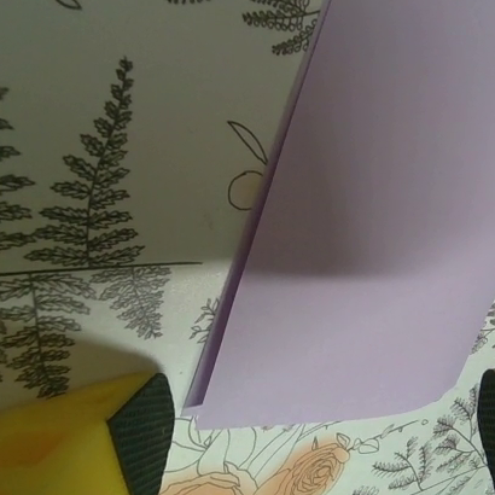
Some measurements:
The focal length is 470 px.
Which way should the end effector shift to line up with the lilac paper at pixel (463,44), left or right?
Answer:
right
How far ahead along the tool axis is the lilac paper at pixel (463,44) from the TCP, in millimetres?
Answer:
43 mm
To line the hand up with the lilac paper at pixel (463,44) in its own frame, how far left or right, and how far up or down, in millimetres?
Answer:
31 mm to the right, 61 mm up
